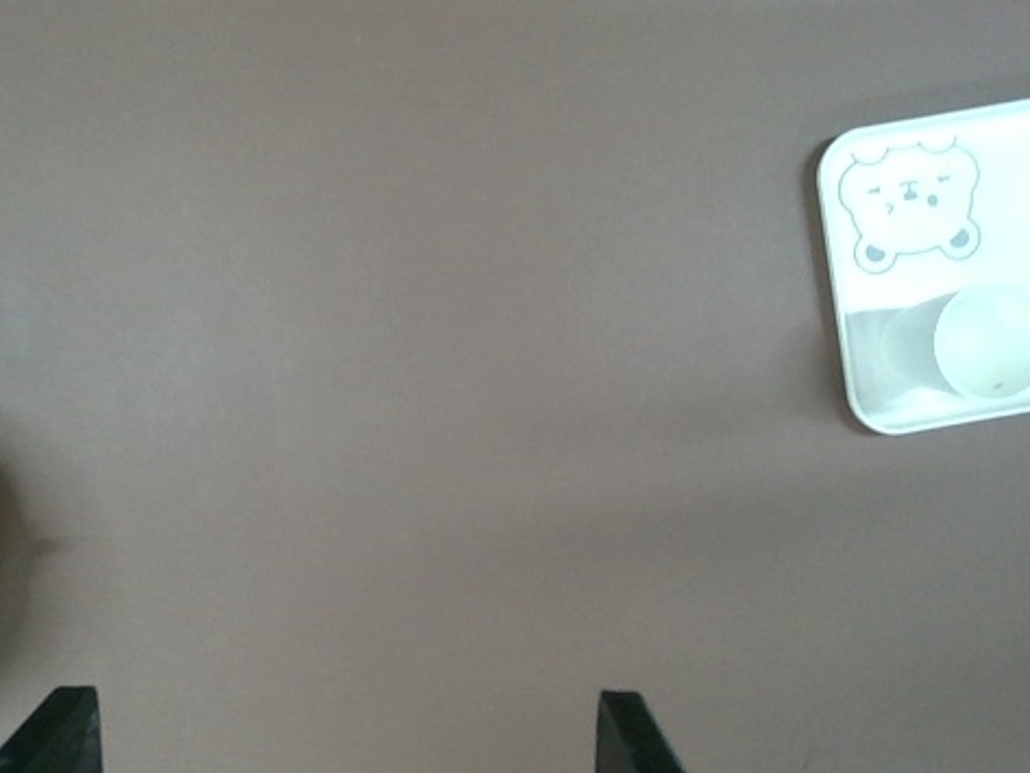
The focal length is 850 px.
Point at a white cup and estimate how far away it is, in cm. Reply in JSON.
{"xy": [976, 342], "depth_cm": 53.4}
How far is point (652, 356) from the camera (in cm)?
61.8
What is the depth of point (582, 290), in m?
0.615
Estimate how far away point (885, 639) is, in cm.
62.8
